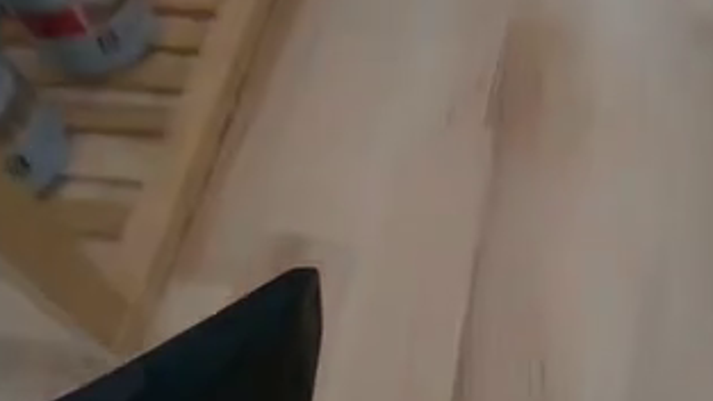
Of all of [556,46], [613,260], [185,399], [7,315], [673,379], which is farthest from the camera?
[556,46]

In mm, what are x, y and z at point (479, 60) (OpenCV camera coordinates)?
(61, -69, 357)

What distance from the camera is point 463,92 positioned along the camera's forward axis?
1.136ft

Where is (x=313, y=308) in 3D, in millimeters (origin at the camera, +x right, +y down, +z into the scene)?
(-5, 15, 103)

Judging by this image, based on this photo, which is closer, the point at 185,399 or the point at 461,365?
the point at 185,399

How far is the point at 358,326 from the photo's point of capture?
287mm

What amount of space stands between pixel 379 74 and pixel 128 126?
11.8 cm

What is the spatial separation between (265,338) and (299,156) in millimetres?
257

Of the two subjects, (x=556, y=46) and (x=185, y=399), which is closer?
(x=185, y=399)

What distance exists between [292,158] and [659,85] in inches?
6.88

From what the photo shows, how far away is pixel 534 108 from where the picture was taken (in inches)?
13.18

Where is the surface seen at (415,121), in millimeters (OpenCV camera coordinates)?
(28, -36, 340)

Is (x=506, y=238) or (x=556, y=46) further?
(x=556, y=46)

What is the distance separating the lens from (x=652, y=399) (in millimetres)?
252

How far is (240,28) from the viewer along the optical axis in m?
0.368

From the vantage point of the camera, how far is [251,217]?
32.3cm

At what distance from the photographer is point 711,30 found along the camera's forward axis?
0.347 m

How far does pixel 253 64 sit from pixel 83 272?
0.499 ft

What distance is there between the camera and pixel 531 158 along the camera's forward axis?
1.046ft

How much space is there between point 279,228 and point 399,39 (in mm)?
120

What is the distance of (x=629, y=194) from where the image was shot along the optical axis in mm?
301

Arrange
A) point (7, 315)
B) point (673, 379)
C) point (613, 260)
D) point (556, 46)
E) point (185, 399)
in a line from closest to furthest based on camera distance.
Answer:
point (185, 399) → point (673, 379) → point (613, 260) → point (7, 315) → point (556, 46)

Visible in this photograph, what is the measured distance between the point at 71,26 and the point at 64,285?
0.479 feet
